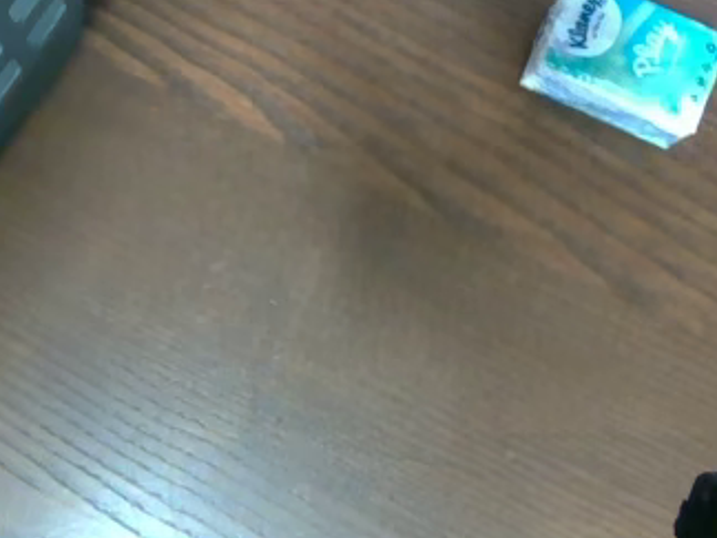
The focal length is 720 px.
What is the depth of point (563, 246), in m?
0.325
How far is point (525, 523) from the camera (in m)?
0.309
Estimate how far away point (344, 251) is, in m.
0.323
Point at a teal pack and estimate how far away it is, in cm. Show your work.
Location: (625, 60)
Edge pixels: (544, 24), (708, 96)
Size in pixels = sqrt((708 - 544)^2 + (96 - 24)^2) = 179 px
Actual size ≈ 7.6 cm
Distance from the camera = focal length * actual size / size in pixels = 720 * 7.6 / 179 = 30.6 cm
